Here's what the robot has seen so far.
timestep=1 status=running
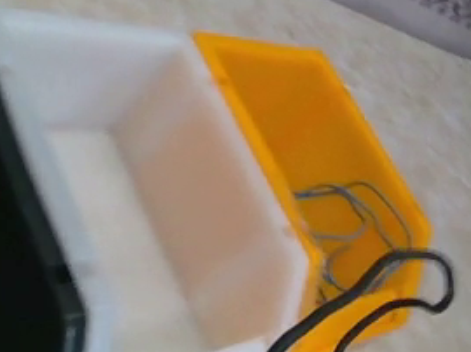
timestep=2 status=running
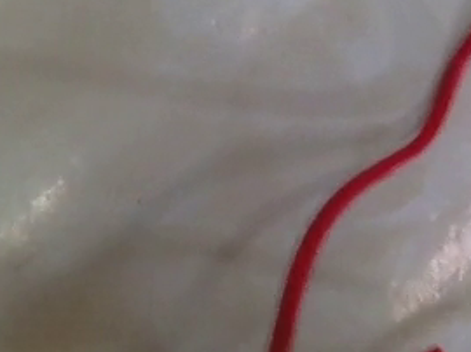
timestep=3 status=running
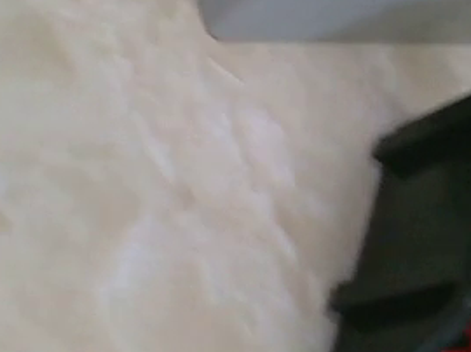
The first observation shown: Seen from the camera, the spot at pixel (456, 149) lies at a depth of 697 millimeters.
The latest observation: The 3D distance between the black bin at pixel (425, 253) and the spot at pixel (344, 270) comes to 48 millimeters.
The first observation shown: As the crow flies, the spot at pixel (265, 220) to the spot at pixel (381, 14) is 515 millimeters.
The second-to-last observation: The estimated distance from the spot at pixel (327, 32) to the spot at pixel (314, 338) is 46 millimeters.
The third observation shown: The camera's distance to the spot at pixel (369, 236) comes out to 332 millimeters.
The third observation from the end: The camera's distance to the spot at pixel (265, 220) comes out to 326 millimeters.
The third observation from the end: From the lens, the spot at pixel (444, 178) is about 639 millimeters away.
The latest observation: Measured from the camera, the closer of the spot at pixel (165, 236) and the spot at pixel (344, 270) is the spot at pixel (165, 236).
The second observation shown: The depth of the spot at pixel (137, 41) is 98 millimeters.
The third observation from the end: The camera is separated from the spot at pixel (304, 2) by 671 millimeters.
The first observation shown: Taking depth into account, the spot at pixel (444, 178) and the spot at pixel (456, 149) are 72 millimeters apart.
